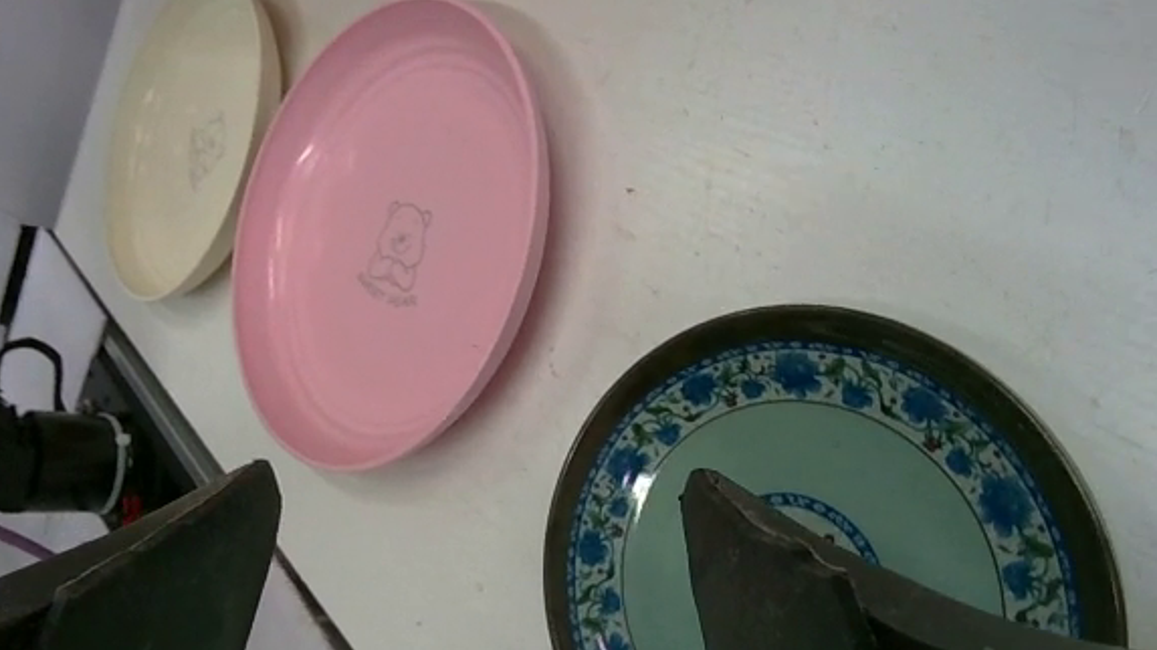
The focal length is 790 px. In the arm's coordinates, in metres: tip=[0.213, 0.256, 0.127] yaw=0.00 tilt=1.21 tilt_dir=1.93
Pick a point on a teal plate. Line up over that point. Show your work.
Teal plate: pixel (845, 416)
Spot straight below the gripper: (747, 510)
Offset right in the image ≈ 0.031 m
Offset up in the image ≈ 0.023 m
Image right, in the arm's axes = (cos(yaw), sin(yaw)) = (cos(0.00), sin(0.00)) = (1.000, 0.000)
Image up, in the arm's axes = (-sin(yaw), cos(yaw)) = (0.000, 1.000)
Move = offset right × image right + offset up × image up = 0.031 × (1.000, 0.000) + 0.023 × (0.000, 1.000) = (0.031, 0.023) m
Goal = tip + move = (0.213, 0.256) + (0.031, 0.023) = (0.244, 0.279) m
Distance to move = √(0.031² + 0.023²) = 0.039 m
Lined up already (within 0.02 m)? 0.039 ≥ 0.02, so no
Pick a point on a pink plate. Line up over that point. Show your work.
Pink plate: pixel (392, 227)
Spot straight below the gripper: (747, 510)
Offset right in the image ≈ -0.159 m
Offset up in the image ≈ 0.128 m
Image right, in the arm's axes = (cos(yaw), sin(yaw)) = (cos(0.00), sin(0.00)) = (1.000, 0.000)
Image up, in the arm's axes = (-sin(yaw), cos(yaw)) = (0.000, 1.000)
Move = offset right × image right + offset up × image up = -0.159 × (1.000, 0.000) + 0.128 × (0.000, 1.000) = (-0.159, 0.128) m
Goal = tip + move = (0.213, 0.256) + (-0.159, 0.128) = (0.054, 0.384) m
Distance to move = √((-0.159)² + 0.128²) = 0.204 m
Lined up already (within 0.02 m)? 0.204 ≥ 0.02, so no
